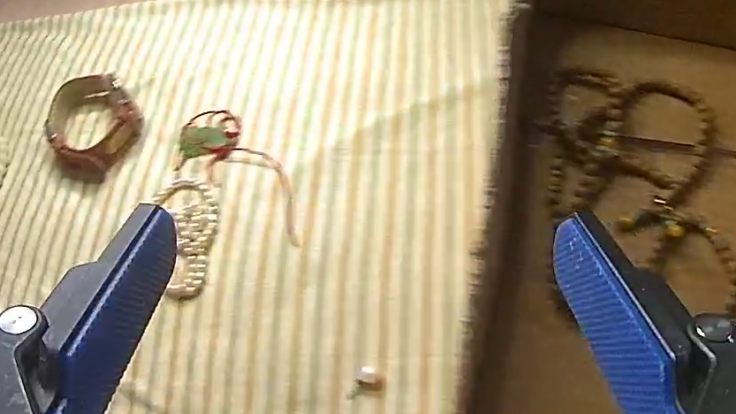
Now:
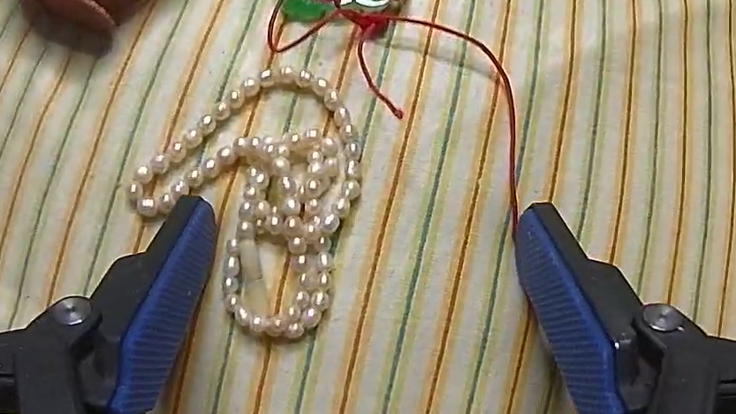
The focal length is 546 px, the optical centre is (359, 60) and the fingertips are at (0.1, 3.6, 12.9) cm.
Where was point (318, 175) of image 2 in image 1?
[198, 221]
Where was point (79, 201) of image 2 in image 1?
[94, 249]
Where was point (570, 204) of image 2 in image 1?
[319, 223]
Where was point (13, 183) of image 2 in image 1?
[62, 247]
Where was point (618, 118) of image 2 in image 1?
[348, 178]
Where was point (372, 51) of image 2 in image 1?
[221, 165]
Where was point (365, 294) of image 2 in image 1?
[222, 271]
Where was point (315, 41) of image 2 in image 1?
[195, 164]
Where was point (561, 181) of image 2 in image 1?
[314, 212]
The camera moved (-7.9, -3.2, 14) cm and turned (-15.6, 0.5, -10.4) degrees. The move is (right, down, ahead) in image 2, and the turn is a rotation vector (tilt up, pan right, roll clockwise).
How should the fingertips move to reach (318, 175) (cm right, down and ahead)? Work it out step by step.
In image 1: (198, 221)
Lens distortion: too large to triangulate
Depth ≈ 12.4 cm
Right of the camera = (x − centre x) × depth ÷ focal length = (318 − 359) × 12.4 ÷ 546 = -0.9 cm
Down from the camera = (y − centre y) × depth ÷ focal length = (175 − 60) × 12.4 ÷ 546 = 2.6 cm
From the fingertips = (right, down, depth) − fingertips = (-0.9, 2.6, 12.4) − (0.1, 3.6, 12.9) = (-1.0, -1.0, -0.5) cm
If I closed now, would that point be between the fingertips? maybe
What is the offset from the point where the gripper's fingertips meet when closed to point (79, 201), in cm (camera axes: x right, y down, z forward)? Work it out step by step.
In image 1: (94, 249)
Lens distortion: too large to triangulate
Depth ≈ 11.9 cm
Right of the camera ≈ -7.0 cm
Down from the camera ≈ 3.5 cm
From the fingertips = (right, down, depth) − fingertips = (-7.0, 3.5, 11.9) − (0.1, 3.6, 12.9) = (-7.1, -0.1, -1.0) cm
If I closed now, would that point be between the fingertips? no
